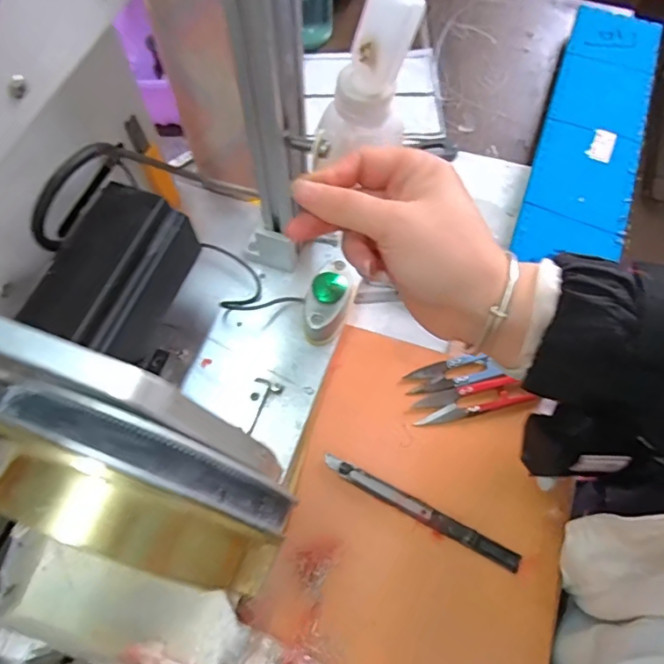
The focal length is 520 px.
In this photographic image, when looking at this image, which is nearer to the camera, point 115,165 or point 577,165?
point 115,165

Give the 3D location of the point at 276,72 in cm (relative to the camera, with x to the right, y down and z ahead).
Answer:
(-2.7, -12.3, 24.5)

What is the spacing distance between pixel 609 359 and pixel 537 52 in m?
0.40

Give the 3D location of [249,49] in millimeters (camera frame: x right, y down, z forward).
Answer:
(-37, -126, 231)

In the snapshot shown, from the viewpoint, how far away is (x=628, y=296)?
10.16 inches

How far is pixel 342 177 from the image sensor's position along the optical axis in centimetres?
27.9

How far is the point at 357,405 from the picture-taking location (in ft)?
1.21

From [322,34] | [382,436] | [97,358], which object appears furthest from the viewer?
[322,34]

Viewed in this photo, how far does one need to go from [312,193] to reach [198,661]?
10.37 inches

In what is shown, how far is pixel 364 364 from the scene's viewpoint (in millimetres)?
384

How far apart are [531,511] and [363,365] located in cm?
14.9

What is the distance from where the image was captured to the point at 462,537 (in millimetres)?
328

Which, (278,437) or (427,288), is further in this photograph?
(278,437)

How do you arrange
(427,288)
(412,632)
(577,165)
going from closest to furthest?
(427,288) < (412,632) < (577,165)

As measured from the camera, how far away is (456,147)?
461mm

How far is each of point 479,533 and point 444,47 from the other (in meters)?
0.44

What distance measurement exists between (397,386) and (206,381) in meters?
0.14

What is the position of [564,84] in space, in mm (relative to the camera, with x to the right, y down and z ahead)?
(208, -221, 461)

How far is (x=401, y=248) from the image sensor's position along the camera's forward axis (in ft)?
0.85

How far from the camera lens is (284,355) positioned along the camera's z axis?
366 mm

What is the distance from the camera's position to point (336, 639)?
307 millimetres

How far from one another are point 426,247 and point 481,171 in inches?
9.48

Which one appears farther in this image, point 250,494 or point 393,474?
point 393,474
